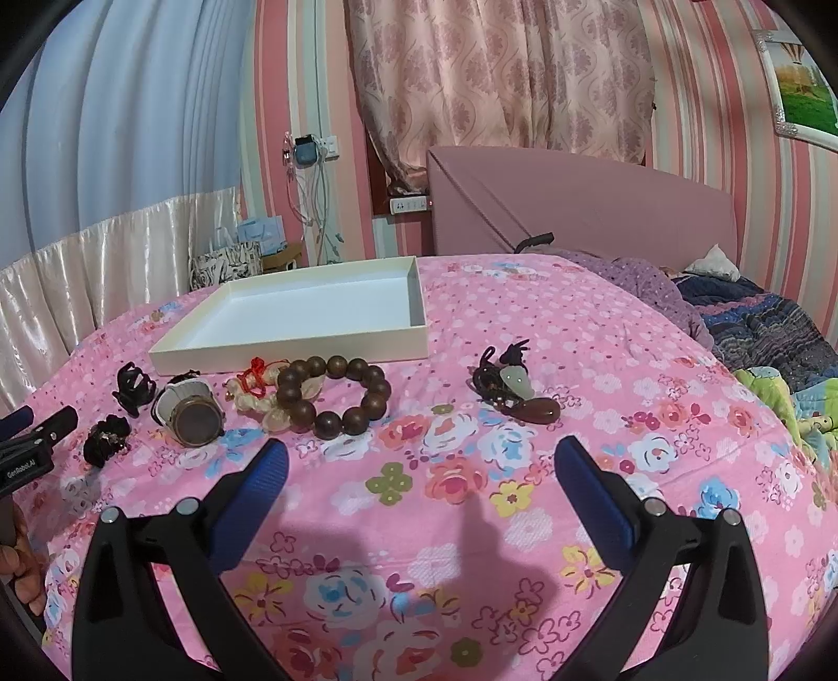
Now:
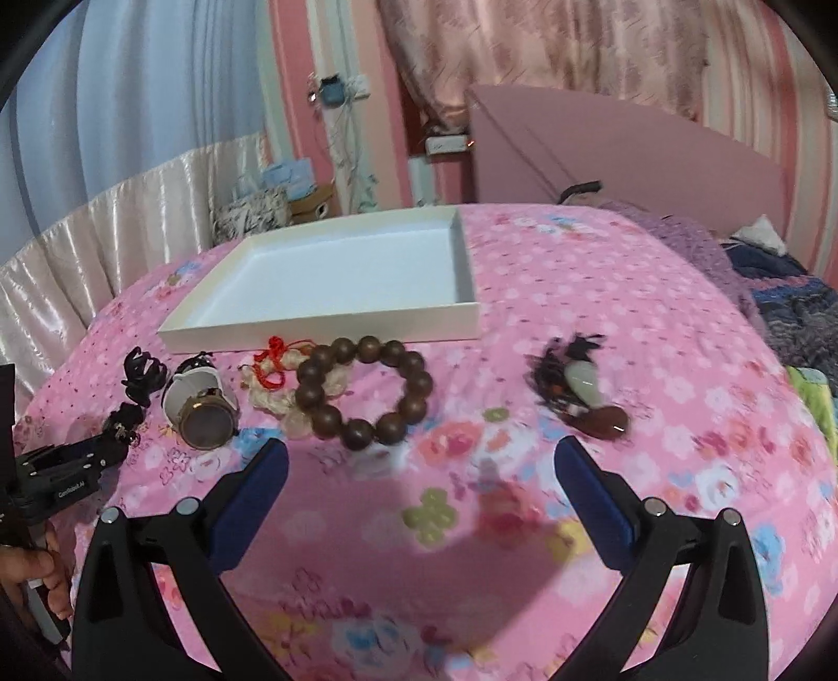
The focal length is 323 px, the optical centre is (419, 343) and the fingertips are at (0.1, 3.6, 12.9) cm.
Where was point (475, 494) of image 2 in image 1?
[427, 465]
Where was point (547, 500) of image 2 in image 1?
[488, 466]
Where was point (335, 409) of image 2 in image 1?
[310, 403]
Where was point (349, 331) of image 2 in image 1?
[321, 350]
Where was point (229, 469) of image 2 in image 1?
[224, 466]
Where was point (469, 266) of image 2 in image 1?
[422, 304]
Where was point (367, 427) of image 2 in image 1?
[336, 418]
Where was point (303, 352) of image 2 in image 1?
[281, 369]
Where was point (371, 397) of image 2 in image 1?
[339, 402]
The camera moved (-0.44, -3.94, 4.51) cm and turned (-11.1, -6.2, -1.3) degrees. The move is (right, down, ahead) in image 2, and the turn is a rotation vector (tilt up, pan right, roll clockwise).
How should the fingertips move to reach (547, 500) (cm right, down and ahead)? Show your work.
Same point in image 1: (488, 466)
Lens distortion: too large to triangulate
Depth ≈ 14.0 cm
Right of the camera ≈ 6.4 cm
Down from the camera ≈ 7.9 cm
From the fingertips = (right, down, depth) − fingertips = (6.4, 7.9, 14.0) − (0.1, 3.6, 12.9) = (6.3, 4.3, 1.1) cm
Between the fingers? no
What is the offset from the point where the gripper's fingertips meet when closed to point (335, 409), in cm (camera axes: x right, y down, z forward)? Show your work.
Same point in image 1: (310, 403)
Lens distortion: small
Corrected for the turn = (310, 403) rotated by (11.1, 6.2, 1.3) degrees = (349, 337)
Shift in y = 337 − 409 = -72 px
Pixels from centre = 337 − 343 = -6 px
Depth = (focal length × move down − pixels from centre × move ahead) / shift = (323 × (-3.94) − (-6) × 4.51) / (-72) = (-1272.62 − (-27.06)) / (-72) = -1245.56 / (-72) = 17.3 cm
Right of the camera ≈ -4.7 cm
Down from the camera ≈ 3.6 cm
From the fingertips = (right, down, depth) − fingertips = (-4.7, 3.6, 17.3) − (0.1, 3.6, 12.9) = (-4.8, 0.0, 4.4) cm
Between the fingers? no
